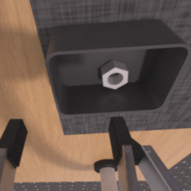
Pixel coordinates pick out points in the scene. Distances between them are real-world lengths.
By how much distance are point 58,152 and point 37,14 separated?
400 millimetres

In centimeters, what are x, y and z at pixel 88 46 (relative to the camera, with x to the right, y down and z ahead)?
(-0.7, -5.1, 15.8)

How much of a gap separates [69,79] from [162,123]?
10.39 inches

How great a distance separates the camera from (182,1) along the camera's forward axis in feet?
0.646

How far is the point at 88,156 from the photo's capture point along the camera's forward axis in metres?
0.504

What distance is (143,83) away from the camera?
0.902 ft

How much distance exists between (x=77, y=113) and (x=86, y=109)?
0.015 metres

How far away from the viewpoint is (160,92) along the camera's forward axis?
23.3 centimetres

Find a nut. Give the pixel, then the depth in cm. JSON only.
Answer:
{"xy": [116, 79], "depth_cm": 26.0}

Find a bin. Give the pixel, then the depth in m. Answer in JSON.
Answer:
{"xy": [141, 64], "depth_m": 0.255}

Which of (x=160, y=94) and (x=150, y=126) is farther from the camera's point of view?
(x=150, y=126)

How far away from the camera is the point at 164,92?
22.3 centimetres

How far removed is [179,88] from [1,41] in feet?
1.035

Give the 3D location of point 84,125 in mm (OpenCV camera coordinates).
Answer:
(-27, 73, 370)

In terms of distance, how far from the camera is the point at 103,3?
0.186 metres

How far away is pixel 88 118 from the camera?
350mm

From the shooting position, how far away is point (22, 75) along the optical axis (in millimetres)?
247

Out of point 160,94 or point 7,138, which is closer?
point 7,138
